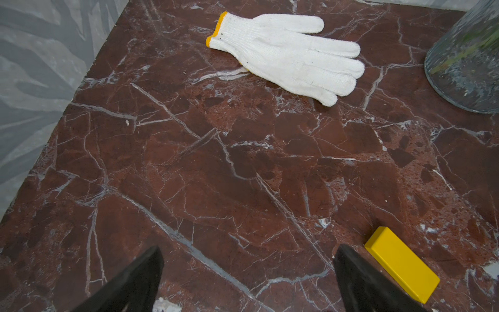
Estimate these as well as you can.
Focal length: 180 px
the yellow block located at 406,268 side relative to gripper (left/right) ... right
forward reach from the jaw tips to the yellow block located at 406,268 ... 1.7in
